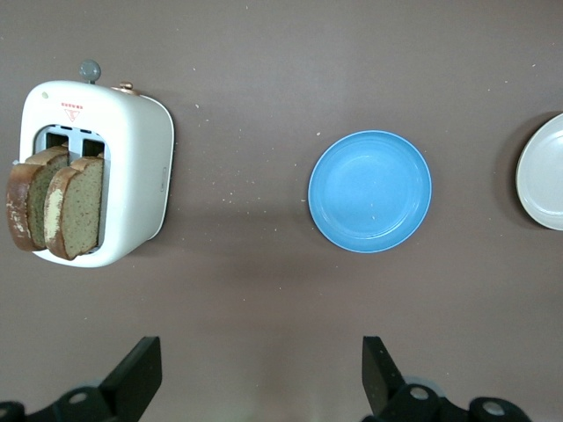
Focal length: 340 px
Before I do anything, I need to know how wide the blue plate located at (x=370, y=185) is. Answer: 19.7 cm.
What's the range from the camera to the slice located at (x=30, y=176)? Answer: 33.9 cm.
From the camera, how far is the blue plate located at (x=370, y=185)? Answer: 56.1 cm.
